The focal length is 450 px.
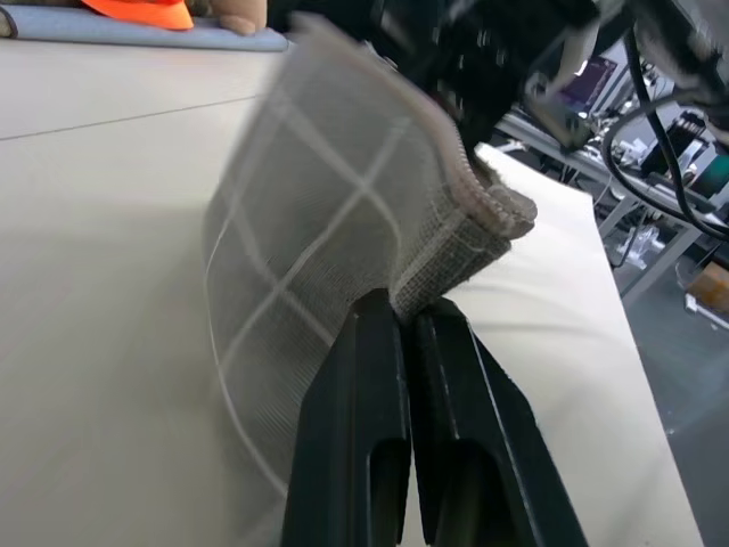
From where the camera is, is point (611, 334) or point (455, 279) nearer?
point (455, 279)

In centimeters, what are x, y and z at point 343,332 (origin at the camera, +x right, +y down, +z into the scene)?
(-0.3, 0.9, 7.3)

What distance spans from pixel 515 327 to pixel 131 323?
0.704 ft

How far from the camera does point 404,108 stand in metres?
0.100

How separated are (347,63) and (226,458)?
12.2cm

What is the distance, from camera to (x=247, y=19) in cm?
51.7

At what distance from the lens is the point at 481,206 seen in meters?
0.069

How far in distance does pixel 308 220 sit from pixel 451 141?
0.165 ft

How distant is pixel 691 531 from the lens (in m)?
0.211

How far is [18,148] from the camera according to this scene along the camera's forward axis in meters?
0.227

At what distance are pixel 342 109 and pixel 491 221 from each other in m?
0.063

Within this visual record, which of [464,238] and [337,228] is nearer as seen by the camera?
[464,238]

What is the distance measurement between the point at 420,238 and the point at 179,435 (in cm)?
11.0

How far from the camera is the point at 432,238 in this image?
0.073 metres

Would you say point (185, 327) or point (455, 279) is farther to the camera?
point (185, 327)

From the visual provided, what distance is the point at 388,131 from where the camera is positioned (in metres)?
0.103

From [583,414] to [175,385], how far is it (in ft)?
0.685

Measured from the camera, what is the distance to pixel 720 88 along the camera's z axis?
0.156 meters

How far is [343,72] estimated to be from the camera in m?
0.118

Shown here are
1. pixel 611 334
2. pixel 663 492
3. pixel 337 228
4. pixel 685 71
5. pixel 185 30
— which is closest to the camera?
pixel 337 228

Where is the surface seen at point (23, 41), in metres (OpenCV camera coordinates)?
(-0.246, -0.169, 0.321)

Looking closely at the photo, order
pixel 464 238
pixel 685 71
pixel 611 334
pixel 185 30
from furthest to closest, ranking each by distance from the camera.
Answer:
1. pixel 185 30
2. pixel 611 334
3. pixel 685 71
4. pixel 464 238

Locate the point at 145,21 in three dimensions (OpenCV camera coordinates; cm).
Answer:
(-20.1, -23.5, 40.9)
